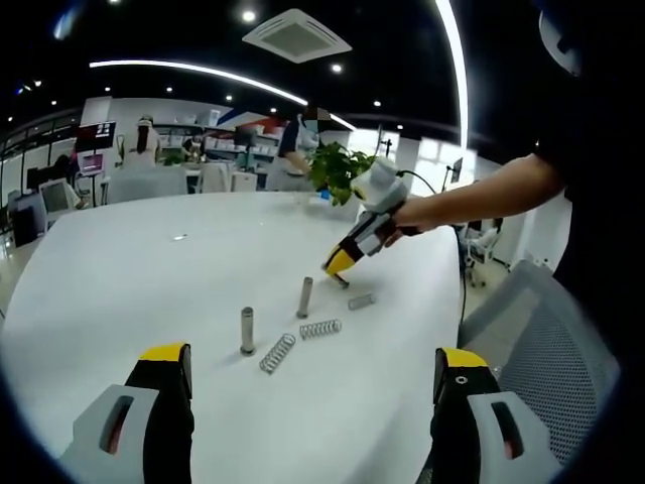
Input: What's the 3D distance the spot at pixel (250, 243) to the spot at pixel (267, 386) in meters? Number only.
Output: 0.37
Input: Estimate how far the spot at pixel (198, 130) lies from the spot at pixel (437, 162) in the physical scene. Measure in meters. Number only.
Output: 5.36
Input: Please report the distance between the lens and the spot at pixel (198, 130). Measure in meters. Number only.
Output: 3.54
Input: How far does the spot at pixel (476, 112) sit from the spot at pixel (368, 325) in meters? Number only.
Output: 4.14
